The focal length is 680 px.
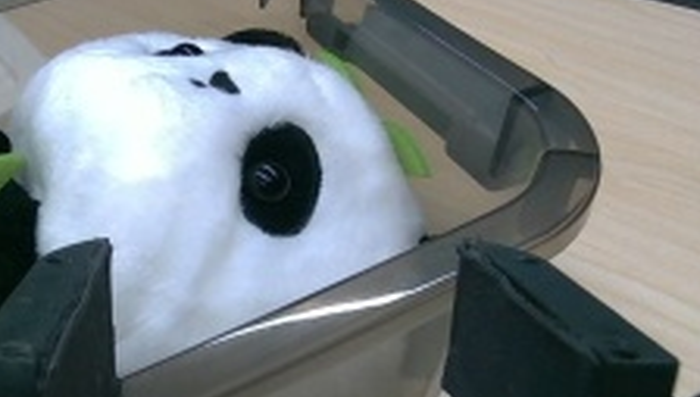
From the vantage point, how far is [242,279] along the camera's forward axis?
5.88 inches

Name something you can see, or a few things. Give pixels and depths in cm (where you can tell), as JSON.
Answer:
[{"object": "plush panda", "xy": [157, 151], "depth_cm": 14.5}, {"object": "smoky clear container", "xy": [501, 135]}]

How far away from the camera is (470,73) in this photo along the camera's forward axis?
175 mm

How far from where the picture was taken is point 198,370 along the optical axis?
4.20 inches

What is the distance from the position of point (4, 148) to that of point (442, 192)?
0.387ft

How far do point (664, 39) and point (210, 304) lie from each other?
0.378m

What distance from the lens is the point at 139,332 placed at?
0.140m

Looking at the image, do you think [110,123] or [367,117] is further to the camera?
[367,117]

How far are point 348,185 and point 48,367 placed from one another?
4.47 inches

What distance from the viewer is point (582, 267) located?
0.300 metres

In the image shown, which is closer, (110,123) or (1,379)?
(1,379)

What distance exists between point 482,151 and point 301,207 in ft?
0.153

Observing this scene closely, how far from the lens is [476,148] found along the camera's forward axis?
17.7 cm

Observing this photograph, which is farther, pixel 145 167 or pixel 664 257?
pixel 664 257

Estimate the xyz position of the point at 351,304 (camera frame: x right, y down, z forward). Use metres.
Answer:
(0.000, 0.018, 0.117)

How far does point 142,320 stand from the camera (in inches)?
5.52

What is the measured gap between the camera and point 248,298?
149 millimetres

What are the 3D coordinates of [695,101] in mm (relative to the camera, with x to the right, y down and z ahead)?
(174, -49, 391)
